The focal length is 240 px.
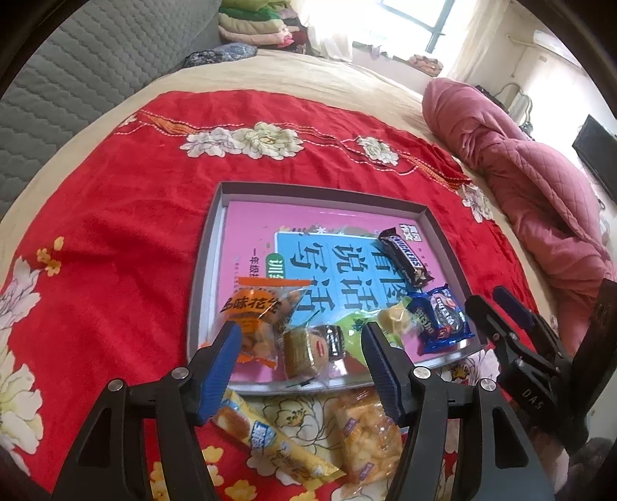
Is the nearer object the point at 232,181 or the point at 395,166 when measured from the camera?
the point at 232,181

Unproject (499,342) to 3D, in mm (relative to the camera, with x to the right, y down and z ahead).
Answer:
(138, 55, 118)

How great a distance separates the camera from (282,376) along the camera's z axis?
0.178 meters

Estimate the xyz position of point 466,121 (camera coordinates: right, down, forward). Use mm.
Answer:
(491, -430, 494)

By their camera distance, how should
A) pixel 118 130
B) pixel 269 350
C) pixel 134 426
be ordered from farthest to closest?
pixel 118 130 → pixel 269 350 → pixel 134 426

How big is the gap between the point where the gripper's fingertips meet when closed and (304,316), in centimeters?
8.8

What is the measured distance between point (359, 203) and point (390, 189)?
0.100 meters

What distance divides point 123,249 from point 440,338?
35.1cm

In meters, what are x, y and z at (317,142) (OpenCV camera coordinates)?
(0.025, -0.222, 0.392)

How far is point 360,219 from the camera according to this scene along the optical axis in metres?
0.312

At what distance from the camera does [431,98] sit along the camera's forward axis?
0.561m

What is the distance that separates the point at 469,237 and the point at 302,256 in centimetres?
32.6

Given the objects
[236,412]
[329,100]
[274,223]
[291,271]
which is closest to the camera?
[236,412]

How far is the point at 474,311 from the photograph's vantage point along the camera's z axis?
0.144 m

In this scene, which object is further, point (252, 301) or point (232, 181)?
point (232, 181)

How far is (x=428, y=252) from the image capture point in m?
0.306

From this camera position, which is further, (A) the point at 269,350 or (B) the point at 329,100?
(B) the point at 329,100

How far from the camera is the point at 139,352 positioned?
157 mm

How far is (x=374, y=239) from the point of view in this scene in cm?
29.5

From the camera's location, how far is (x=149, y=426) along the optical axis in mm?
122

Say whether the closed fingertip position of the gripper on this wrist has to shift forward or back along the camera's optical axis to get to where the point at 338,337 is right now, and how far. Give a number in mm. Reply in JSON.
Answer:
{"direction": "forward", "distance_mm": 55}

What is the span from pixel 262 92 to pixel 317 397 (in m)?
0.633

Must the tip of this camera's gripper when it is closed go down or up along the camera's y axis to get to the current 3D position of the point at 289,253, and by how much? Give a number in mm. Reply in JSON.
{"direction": "up", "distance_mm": 46}

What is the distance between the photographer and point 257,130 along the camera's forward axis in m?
0.381

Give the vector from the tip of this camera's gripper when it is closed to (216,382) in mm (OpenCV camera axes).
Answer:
(-34, 12, -50)

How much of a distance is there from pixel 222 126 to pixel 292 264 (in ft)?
1.051

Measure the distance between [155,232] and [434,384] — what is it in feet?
0.851
